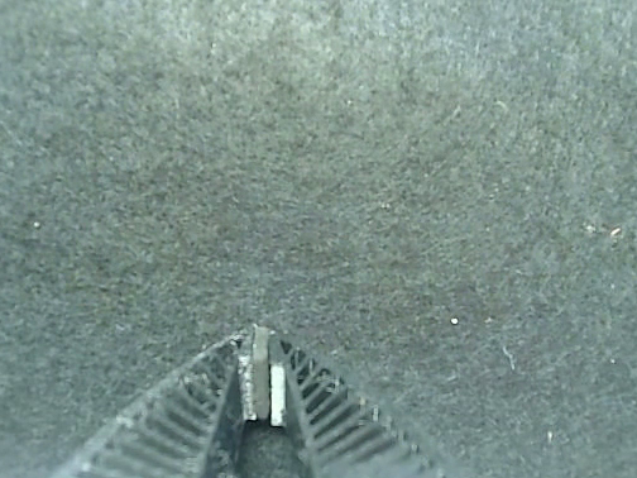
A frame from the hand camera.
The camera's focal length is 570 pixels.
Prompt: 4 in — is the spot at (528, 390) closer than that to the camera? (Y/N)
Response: N

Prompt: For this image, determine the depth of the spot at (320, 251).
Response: 4.9 in

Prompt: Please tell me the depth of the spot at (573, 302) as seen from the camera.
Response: 5.2 in

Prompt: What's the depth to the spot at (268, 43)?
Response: 4.7 in

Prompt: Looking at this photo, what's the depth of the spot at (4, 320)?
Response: 4.9 in

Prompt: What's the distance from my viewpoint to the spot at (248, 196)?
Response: 4.9 in

